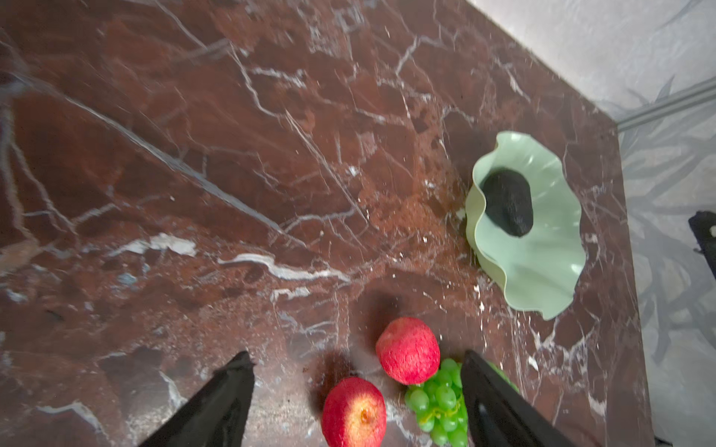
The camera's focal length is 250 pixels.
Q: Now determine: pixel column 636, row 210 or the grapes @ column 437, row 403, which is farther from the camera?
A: pixel column 636, row 210
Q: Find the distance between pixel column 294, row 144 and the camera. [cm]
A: approx. 26.4 centimetres
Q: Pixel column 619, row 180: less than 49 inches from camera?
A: yep
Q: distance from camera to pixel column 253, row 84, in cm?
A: approx. 25.3 centimetres
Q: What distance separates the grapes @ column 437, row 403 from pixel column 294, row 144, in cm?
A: approx. 28.2 centimetres
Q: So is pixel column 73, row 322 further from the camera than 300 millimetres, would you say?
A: nope
